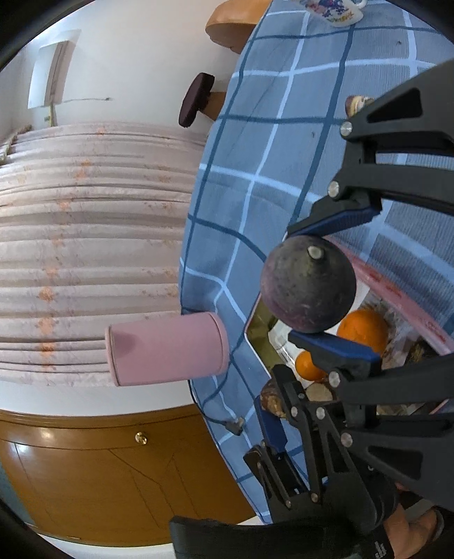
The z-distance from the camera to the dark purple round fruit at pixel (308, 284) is 8.8 cm.
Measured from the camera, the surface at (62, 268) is 84.7 cm away.
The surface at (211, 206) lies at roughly 36.7 cm from the camera.
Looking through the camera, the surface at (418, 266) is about 12.6 cm away.
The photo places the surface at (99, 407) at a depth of 74.3 cm.
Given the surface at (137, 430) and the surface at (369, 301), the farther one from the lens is the surface at (137, 430).
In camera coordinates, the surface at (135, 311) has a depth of 98.9 cm.
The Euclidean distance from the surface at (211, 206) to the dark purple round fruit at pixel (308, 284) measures 32.3 cm.
